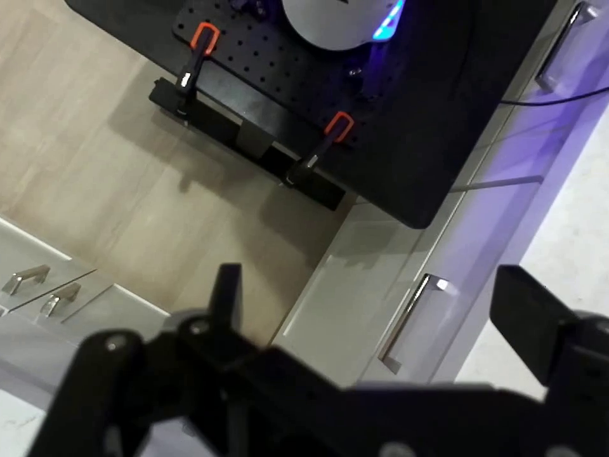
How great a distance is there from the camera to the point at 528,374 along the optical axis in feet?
1.73

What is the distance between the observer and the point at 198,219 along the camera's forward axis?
136.8 cm

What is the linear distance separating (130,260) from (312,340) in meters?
0.61

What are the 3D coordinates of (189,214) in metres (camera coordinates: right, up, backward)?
(-0.342, 0.040, -1.363)

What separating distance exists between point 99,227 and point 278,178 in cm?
53.6

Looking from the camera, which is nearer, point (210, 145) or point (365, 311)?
point (365, 311)

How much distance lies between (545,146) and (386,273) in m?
0.35

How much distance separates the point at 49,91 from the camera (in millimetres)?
1283

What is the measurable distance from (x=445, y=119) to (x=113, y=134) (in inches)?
38.93

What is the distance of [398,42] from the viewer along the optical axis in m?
0.67

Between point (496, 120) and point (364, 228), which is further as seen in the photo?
point (364, 228)

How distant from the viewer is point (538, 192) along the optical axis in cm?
58.1

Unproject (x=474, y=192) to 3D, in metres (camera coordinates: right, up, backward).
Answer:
(0.266, 0.056, -0.747)

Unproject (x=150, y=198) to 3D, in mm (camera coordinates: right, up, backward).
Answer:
(-451, 88, -1340)

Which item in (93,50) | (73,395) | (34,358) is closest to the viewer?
(73,395)

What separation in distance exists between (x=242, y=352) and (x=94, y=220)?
1.34m

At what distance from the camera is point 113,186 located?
131.9 cm

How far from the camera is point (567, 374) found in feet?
0.31

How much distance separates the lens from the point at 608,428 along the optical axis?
7.7 centimetres

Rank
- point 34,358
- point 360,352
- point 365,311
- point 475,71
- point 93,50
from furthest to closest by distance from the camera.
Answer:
point 93,50
point 365,311
point 360,352
point 475,71
point 34,358

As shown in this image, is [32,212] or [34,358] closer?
[34,358]

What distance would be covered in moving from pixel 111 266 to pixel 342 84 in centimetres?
94.7

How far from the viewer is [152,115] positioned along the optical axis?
1.34 meters
